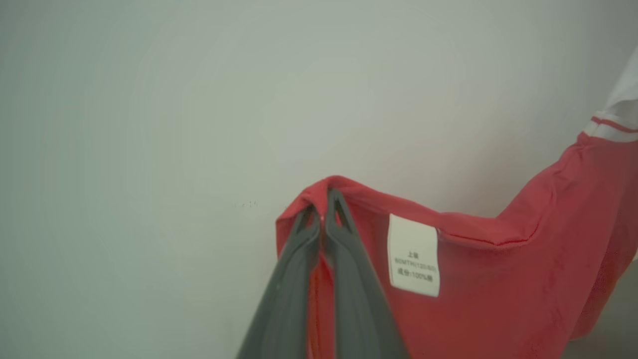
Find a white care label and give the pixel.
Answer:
[413, 255]

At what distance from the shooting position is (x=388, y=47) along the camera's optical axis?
328mm

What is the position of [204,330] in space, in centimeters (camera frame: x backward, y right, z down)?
(-23.4, -11.6, 14.1)

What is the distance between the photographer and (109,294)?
0.20m

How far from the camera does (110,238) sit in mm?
192

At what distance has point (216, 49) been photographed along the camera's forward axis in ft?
0.88

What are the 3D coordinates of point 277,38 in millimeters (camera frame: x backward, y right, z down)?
(-289, -53, -184)

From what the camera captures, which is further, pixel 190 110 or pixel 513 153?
pixel 513 153

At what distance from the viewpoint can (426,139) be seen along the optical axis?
28.5 cm

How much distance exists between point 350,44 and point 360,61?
0.03 m

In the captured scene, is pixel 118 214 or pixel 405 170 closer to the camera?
pixel 118 214

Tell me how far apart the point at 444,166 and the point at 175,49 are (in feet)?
1.11

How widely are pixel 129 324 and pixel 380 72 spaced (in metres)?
0.40

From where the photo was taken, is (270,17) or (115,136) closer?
(115,136)

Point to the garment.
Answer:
(499, 279)

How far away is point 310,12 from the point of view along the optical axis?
11.89 inches

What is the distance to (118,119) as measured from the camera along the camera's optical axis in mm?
210

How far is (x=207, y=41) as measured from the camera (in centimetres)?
26.8

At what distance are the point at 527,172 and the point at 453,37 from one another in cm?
23.2
